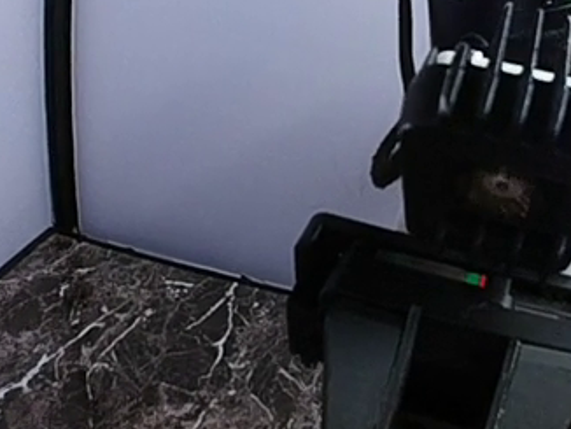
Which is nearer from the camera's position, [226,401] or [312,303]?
[312,303]

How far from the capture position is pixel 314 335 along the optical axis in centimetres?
17.8

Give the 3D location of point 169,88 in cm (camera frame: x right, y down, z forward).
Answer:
(-16.1, -16.9, 80.1)

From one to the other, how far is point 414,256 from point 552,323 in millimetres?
41

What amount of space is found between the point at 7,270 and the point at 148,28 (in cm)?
39.2

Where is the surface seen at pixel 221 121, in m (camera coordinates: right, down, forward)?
(-0.086, -0.123, 0.797)

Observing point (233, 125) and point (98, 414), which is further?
point (233, 125)

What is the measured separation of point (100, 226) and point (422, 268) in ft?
2.827

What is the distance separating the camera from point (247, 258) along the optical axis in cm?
88.1

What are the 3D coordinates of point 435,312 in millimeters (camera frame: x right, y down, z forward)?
(36, 24, 143)

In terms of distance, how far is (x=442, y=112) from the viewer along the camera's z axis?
85 millimetres

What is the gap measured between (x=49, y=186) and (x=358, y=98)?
0.500 meters

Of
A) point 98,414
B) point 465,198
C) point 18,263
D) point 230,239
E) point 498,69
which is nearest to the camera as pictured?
point 498,69

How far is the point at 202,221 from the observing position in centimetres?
87.7

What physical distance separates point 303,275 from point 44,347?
1.887 ft

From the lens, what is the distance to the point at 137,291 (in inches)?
30.23

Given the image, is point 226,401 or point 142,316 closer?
point 226,401

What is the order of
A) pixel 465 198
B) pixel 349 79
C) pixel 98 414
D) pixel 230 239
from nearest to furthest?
pixel 465 198 → pixel 98 414 → pixel 349 79 → pixel 230 239

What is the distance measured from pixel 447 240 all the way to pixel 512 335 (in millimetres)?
36

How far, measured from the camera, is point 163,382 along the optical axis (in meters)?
0.629

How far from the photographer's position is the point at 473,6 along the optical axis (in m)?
0.169

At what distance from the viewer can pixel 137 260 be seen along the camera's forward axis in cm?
82.8

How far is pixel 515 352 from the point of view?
132mm
